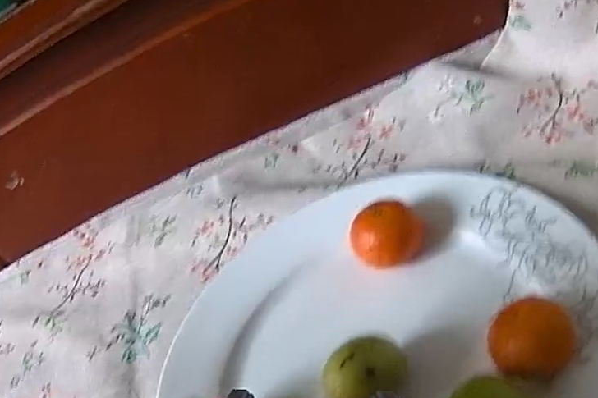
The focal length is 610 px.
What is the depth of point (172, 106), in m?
0.365
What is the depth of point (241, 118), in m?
0.379
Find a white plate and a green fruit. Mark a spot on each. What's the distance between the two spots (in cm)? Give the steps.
White plate: pixel (293, 297), depth: about 29.8 cm
Green fruit: pixel (361, 368), depth: about 22.2 cm
Offset in the image plane: about 3.4 cm
Depth offset = 29.8 - 22.2 = 7.6 cm
Total distance = sqrt(offset in the image plane^2 + depth offset^2) = sqrt(3.4^2 + 7.6^2) = 8.3 cm
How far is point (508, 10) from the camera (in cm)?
32.9
